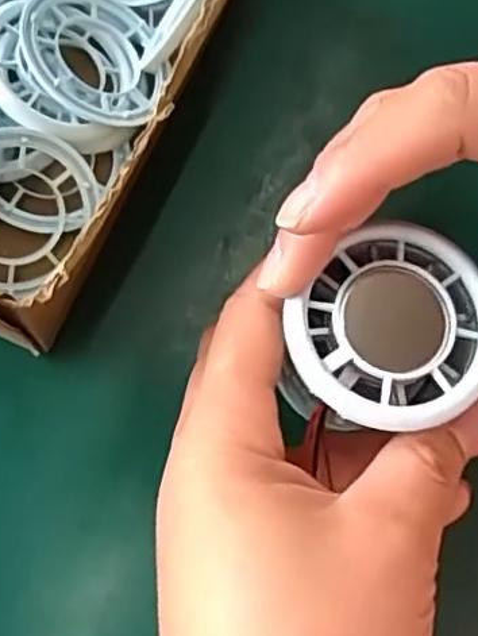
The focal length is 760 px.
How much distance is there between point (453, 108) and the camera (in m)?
0.166

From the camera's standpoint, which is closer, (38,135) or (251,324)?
(251,324)

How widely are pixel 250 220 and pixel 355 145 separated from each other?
0.107 m

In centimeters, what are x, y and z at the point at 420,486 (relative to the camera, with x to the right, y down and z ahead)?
(4.5, 4.2, 20.0)

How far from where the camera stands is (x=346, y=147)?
173mm

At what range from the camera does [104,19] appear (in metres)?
0.268

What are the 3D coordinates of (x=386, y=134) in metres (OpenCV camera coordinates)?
(0.032, -0.041, 0.169)

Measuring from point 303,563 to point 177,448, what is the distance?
4.3 cm

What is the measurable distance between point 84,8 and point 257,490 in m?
0.183

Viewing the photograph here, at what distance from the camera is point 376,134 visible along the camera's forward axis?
0.560 ft

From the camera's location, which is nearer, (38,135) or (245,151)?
(38,135)

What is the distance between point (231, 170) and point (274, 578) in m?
0.155

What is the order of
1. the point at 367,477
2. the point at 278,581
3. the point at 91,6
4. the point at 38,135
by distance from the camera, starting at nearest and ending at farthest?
the point at 278,581 < the point at 367,477 < the point at 38,135 < the point at 91,6

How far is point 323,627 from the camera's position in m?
0.172

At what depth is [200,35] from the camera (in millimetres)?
216

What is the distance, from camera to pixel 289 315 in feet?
0.686

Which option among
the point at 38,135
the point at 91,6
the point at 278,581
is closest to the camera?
the point at 278,581

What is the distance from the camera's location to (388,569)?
0.595 ft

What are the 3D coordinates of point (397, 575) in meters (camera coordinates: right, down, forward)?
(0.035, 0.058, 0.182)

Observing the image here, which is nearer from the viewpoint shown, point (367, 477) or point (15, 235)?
point (367, 477)

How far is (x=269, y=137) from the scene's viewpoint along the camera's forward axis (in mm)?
283

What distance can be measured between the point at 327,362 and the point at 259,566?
5.6 cm

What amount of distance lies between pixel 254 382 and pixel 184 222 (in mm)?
93
